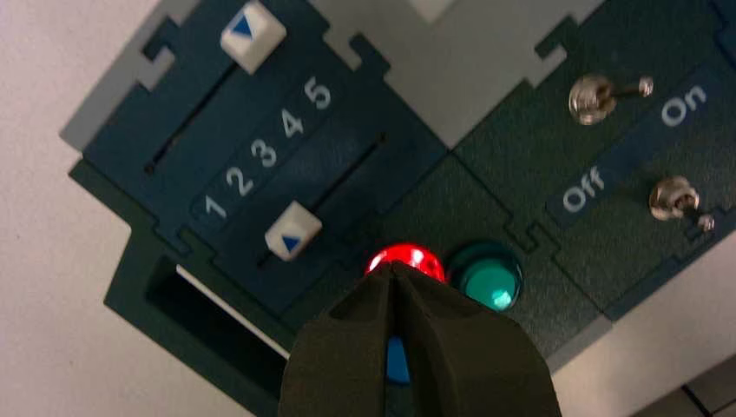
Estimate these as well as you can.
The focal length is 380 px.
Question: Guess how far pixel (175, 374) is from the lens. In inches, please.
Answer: 10.7 in

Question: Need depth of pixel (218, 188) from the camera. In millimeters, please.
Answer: 145 mm

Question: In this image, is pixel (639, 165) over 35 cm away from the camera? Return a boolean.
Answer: False

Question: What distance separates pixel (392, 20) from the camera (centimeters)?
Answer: 13.0 cm

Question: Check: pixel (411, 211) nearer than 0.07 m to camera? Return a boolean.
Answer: False

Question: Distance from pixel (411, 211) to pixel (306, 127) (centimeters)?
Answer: 5.1 cm

